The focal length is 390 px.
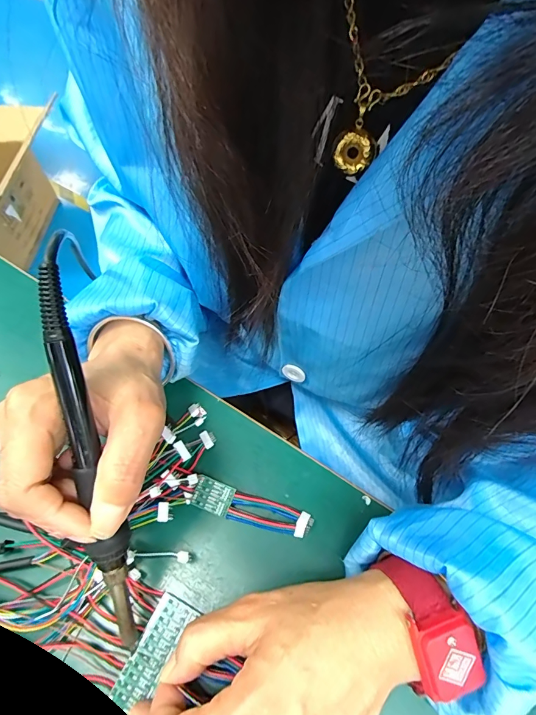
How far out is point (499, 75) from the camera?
12.1 centimetres

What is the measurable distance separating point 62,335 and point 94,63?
0.163 meters

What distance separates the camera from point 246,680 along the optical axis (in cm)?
16.7

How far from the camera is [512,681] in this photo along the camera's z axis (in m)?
0.168

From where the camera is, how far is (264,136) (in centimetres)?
15.5

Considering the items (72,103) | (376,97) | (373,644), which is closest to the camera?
(376,97)

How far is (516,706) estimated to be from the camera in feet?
0.553

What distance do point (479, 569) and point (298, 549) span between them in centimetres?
10.8

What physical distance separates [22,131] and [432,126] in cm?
218.1

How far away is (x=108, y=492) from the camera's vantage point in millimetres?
179

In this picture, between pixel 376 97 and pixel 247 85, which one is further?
pixel 376 97

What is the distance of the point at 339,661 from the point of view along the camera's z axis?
17.5 cm

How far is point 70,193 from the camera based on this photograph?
5.523 feet

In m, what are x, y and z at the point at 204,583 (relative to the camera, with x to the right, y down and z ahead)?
(-0.039, 0.140, 0.241)

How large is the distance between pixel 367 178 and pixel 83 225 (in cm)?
184.7

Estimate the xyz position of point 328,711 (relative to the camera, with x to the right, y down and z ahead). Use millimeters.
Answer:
(26, 152, 167)

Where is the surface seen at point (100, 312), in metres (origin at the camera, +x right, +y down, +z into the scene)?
(-0.105, -0.028, 0.242)

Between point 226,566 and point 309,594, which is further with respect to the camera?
point 226,566

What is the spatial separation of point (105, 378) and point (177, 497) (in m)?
0.103

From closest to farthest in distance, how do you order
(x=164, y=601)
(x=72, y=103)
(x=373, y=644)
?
(x=373, y=644) → (x=164, y=601) → (x=72, y=103)

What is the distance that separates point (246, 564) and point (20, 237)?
1.490 metres

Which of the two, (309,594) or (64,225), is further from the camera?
(64,225)

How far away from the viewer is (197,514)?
263mm
